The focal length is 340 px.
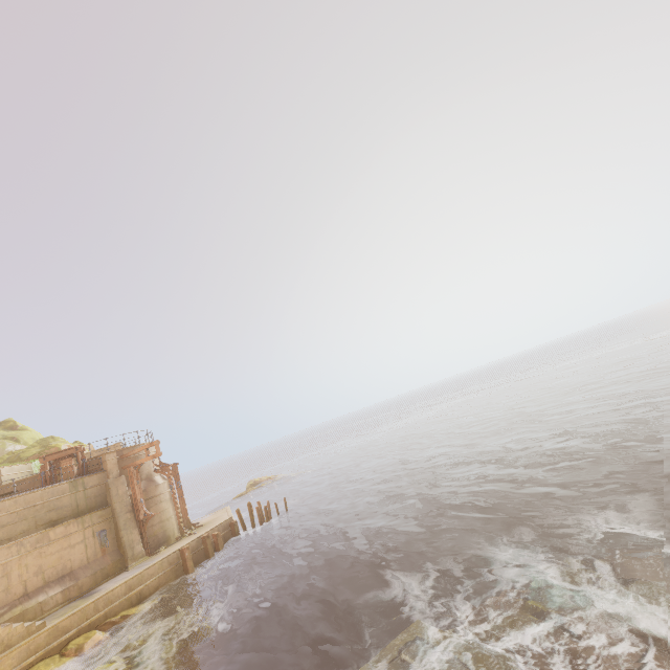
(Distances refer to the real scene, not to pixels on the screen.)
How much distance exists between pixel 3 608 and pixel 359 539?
1682 cm

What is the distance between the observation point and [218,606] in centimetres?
1648

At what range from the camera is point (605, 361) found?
57906 mm

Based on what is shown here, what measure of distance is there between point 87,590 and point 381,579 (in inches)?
629

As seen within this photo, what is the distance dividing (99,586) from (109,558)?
4.96 feet

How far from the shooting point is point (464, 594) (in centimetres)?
1091

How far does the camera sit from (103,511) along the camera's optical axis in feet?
66.5

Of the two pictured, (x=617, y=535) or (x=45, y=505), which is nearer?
(x=617, y=535)

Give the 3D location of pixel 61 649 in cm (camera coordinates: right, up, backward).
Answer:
(-1176, -1351, -1439)

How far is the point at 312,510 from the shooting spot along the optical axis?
28516 millimetres

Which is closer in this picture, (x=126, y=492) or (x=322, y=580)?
(x=322, y=580)

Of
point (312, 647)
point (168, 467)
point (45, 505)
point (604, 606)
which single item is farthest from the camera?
point (168, 467)

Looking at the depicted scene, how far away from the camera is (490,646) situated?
25.6 feet

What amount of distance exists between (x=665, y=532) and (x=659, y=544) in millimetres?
767

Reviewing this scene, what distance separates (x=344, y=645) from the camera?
1052 cm

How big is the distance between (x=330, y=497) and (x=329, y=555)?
13247 mm

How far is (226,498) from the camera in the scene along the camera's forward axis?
56.4 metres

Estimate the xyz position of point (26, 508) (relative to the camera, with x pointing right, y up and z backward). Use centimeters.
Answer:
(-1602, -900, -1741)

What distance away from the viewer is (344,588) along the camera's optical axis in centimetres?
1390

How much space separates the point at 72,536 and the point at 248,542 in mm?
11149

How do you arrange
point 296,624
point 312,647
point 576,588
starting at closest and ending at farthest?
point 576,588
point 312,647
point 296,624

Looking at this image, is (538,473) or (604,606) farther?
(538,473)

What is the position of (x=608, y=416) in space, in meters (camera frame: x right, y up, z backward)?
(20.43, -6.05, -25.00)
